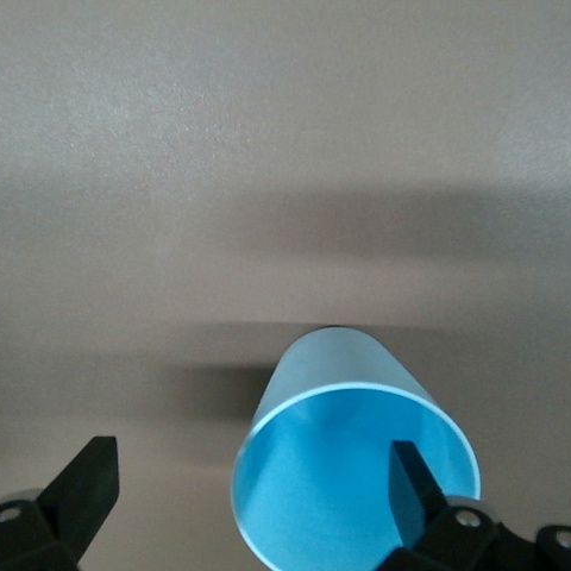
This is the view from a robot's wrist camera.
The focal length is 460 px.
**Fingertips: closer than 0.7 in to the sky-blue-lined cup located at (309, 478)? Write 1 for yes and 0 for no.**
0

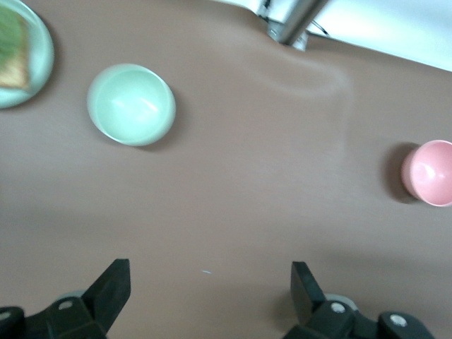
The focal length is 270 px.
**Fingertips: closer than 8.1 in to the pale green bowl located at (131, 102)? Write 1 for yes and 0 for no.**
0

